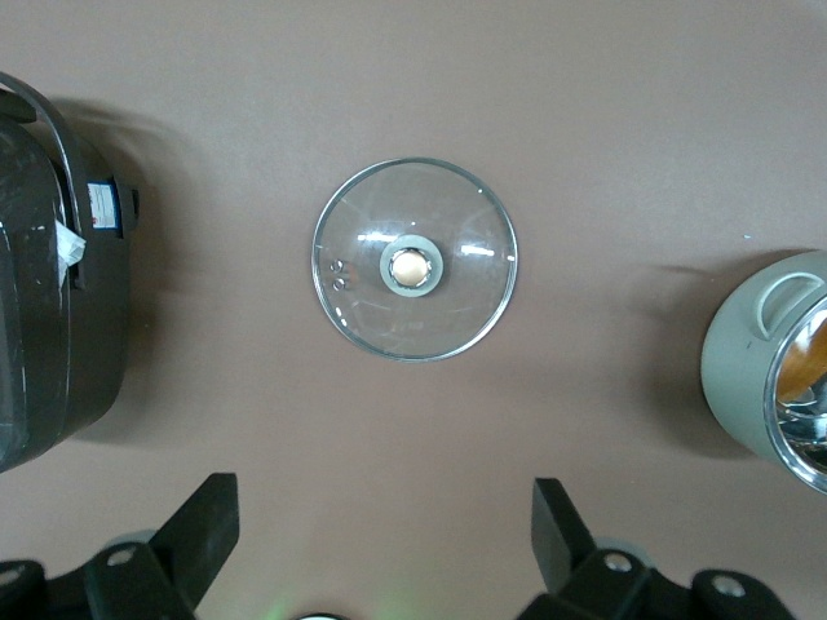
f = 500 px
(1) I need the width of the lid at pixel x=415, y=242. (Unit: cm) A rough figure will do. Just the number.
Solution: 24
